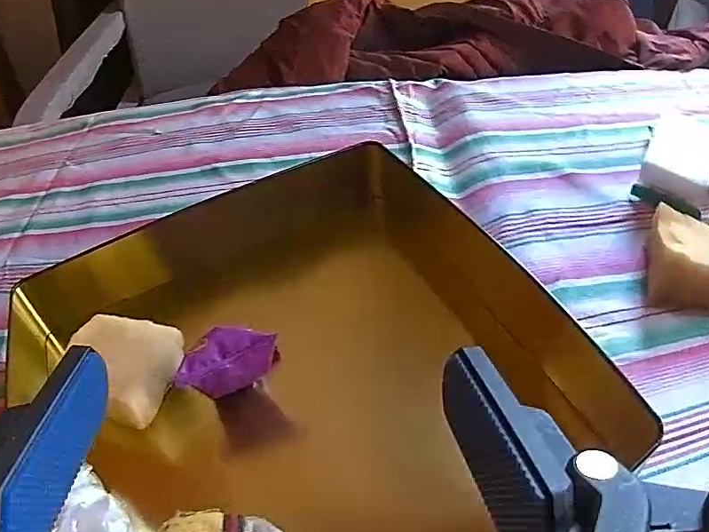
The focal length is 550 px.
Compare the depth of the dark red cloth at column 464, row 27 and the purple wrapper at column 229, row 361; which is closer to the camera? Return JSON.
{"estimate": "purple wrapper"}
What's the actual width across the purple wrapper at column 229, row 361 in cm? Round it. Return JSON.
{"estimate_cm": 5}
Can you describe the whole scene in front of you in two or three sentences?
A shiny gold tray sits on a table covered with a striped cloth, with a pale yellow block, a small purple item and some other partly visible things inside it. More objects, including another pale yellow block and a white item, are on the cloth to the right. Dark red fabric lies in the background, and the gripper's jaws reach in from the bottom of the view.
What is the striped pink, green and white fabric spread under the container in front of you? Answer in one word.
Tablecloth
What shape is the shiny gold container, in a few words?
Rectangular with rounded corners
